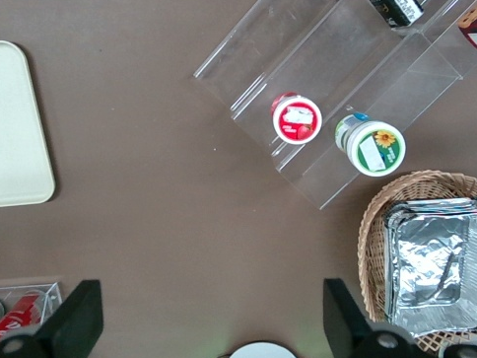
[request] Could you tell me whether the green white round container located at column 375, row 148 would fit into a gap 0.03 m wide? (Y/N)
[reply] N
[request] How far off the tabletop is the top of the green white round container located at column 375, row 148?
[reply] Its top is 0.234 m up.
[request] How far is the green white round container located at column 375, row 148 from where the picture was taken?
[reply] Approximately 0.373 m.
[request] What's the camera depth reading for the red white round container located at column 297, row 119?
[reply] About 0.434 m.
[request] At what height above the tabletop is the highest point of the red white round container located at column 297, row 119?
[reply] Its top is 0.167 m up.
